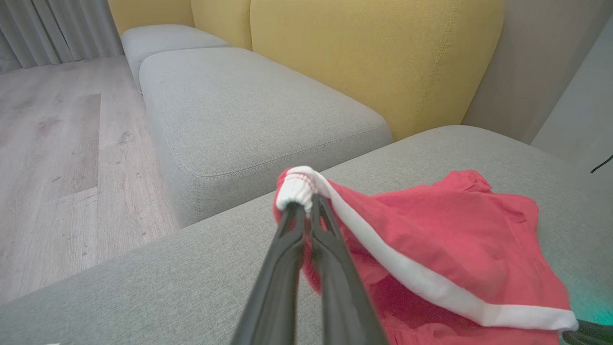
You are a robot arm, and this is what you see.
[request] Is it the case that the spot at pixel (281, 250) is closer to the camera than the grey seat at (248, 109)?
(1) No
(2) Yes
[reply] 2
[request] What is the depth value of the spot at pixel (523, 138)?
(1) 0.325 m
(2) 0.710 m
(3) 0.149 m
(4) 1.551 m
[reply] 2
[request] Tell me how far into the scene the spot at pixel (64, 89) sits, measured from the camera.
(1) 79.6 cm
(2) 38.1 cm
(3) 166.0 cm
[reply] 3
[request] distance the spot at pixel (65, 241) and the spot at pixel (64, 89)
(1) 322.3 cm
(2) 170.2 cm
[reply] 2
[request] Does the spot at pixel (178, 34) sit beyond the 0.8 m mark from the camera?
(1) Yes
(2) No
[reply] 1
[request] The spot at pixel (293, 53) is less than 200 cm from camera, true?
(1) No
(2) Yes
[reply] 2
